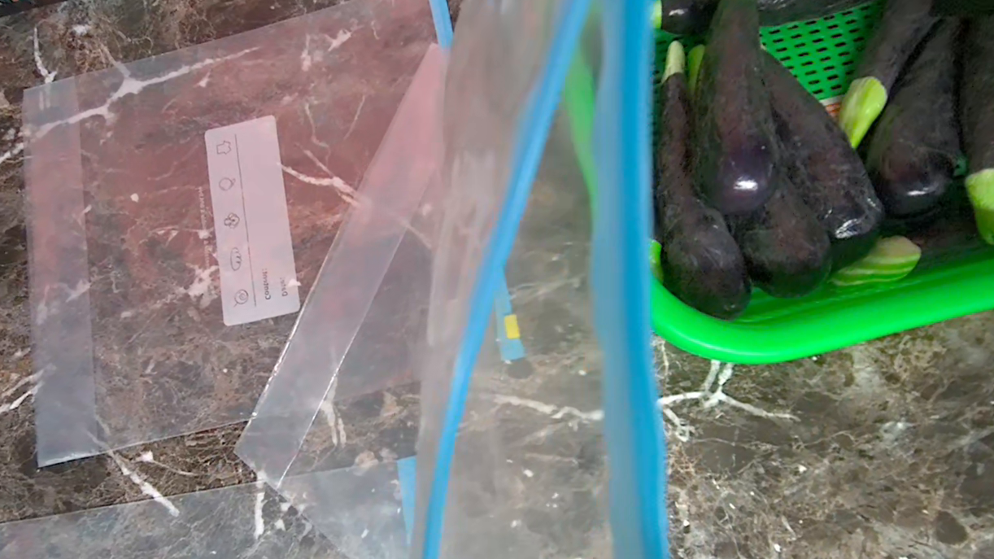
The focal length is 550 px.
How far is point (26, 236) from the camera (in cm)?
39.8
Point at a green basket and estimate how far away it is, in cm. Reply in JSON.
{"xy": [775, 334], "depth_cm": 24.1}
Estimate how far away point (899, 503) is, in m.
0.308
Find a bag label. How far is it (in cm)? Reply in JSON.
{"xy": [259, 290], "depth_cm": 37.1}
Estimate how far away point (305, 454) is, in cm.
34.7
